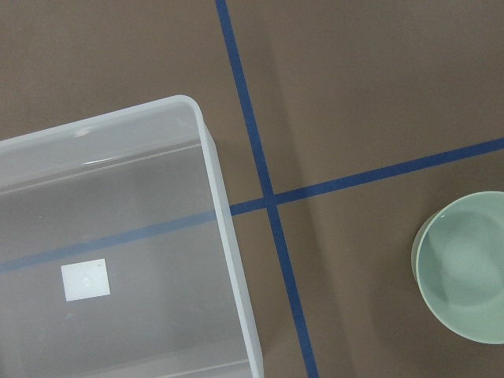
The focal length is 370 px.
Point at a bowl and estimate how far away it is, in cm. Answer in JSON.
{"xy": [464, 275], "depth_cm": 35.0}
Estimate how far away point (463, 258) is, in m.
0.351
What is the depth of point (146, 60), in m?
0.387
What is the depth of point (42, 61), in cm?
39.1
